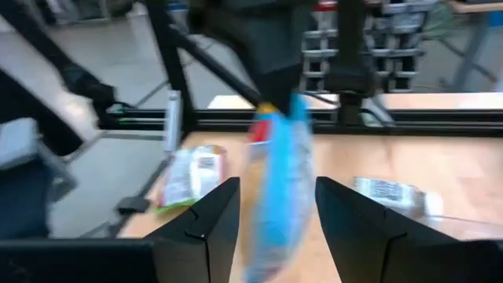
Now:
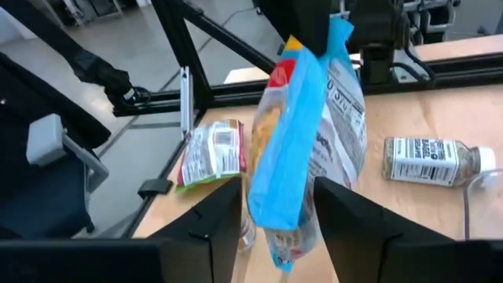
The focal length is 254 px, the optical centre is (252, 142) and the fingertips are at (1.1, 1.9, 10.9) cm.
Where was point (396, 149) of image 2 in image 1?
[359, 188]
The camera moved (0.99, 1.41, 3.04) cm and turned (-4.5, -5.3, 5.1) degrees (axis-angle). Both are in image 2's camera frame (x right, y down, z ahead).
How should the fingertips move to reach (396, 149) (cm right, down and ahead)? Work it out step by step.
Same point in image 1: (359, 188)
Lens distortion: small
Without the rotation = (359, 188) rotated by (4.5, 5.3, -5.1) degrees = (390, 158)
Parallax in y = 158 - 149 = 9 px, too small to triangulate
Depth by eye: about 31.2 cm
Right of the camera: about 17.9 cm
Down from the camera: about 0.9 cm
From the fingertips = (right, down, depth) - fingertips = (17.9, 0.9, 31.2) - (1.1, 1.9, 10.9) = (16.8, -1.0, 20.3) cm
Between the fingers? no
